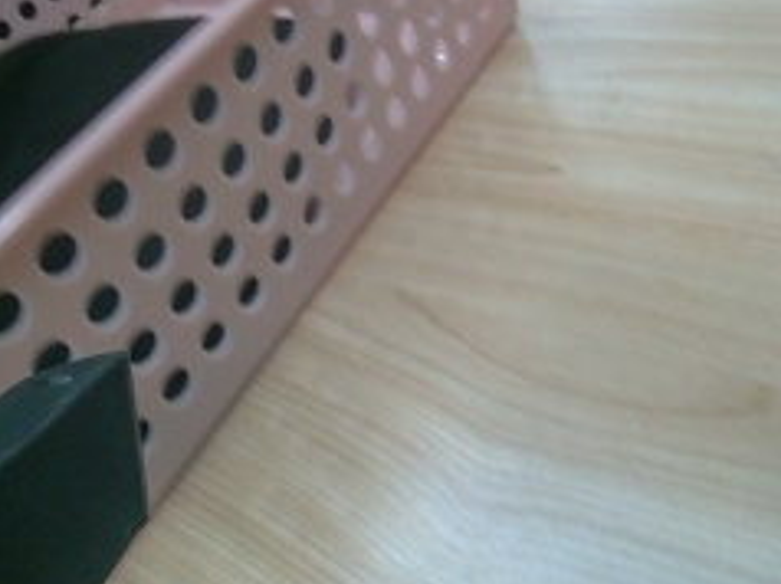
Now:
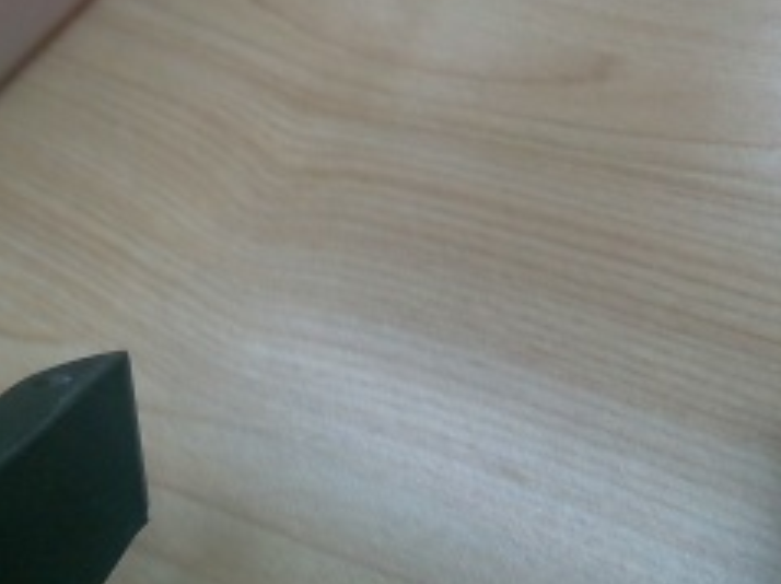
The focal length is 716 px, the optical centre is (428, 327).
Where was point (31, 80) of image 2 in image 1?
[251, 402]
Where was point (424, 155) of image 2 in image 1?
[605, 493]
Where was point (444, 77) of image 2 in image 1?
[613, 406]
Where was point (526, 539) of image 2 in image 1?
out of view
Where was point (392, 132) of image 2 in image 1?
[572, 467]
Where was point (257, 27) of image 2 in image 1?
[439, 350]
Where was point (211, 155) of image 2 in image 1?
[412, 486]
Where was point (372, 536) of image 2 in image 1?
out of view
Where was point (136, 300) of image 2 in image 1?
out of view
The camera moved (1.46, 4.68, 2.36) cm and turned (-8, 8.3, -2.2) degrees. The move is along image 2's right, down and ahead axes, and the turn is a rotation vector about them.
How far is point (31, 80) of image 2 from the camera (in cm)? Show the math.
Match in image 1: (251, 402)
Lens distortion: small
Corrected for the turn = (251, 402) rotated by (8, -8.3, 2.2) degrees = (136, 294)
Disparity in y = 294 - 80 = 214 px
Pixels from centre = 294 - 327 = -33 px
Depth = (focal length * move down - pixels from centre * move ahead) / disparity = (716 * 4.68 - (-33) * 2.36) / 214 = (3350.88 - (-77.88)) / 214 = 3428.76 / 214 = 16.0 cm
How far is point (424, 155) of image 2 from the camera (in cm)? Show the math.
Match in image 1: (605, 493)
Lens distortion: small
Corrected for the turn = (605, 493) rotated by (8, -8.3, 2.2) degrees = (491, 392)
Disparity in y = 392 - 155 = 237 px
Pixels from centre = 392 - 327 = 65 px
Depth = (focal length * move down - pixels from centre * move ahead) / disparity = (716 * 4.68 - 65 * 2.36) / 237 = (3350.88 - 153.4) / 237 = 3197.48 / 237 = 13.5 cm
